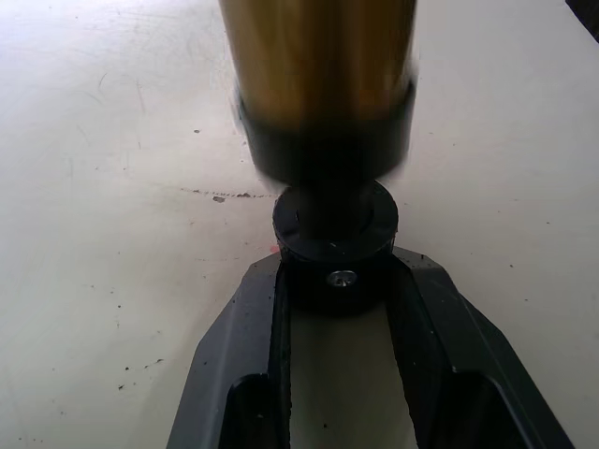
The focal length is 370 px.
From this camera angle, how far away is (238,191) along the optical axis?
0.413 ft

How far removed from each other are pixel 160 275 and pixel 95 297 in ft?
0.061

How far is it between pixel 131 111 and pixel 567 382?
6.97 inches

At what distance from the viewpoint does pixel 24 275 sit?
0.109 m

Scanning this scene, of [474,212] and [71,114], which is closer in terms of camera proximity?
[474,212]

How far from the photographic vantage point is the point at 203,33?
0.204m

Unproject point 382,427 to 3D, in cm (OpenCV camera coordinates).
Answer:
(1.8, 4.4, 8.0)

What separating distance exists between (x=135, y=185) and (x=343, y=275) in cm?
8.8

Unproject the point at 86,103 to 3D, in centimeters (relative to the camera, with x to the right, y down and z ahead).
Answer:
(-9.8, -5.6, 16.5)

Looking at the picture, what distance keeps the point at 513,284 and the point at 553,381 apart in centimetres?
2.5

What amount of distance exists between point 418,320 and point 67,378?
0.279ft

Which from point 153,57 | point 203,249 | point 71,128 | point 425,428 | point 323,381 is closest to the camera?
point 425,428

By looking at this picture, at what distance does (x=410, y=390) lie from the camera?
0.238ft

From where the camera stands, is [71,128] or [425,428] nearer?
[425,428]

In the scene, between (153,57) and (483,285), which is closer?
(483,285)

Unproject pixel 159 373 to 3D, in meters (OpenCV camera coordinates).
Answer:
(-0.035, 0.036, 0.089)

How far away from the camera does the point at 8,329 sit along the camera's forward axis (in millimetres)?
98

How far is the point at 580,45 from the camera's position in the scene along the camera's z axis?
0.593 ft

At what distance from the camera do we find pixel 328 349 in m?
0.092

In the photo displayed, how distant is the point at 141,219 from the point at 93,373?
0.160ft

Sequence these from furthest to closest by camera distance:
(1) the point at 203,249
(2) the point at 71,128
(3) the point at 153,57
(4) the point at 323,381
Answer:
(3) the point at 153,57 → (2) the point at 71,128 → (1) the point at 203,249 → (4) the point at 323,381

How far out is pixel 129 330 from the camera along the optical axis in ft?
0.317

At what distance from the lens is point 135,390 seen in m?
0.087
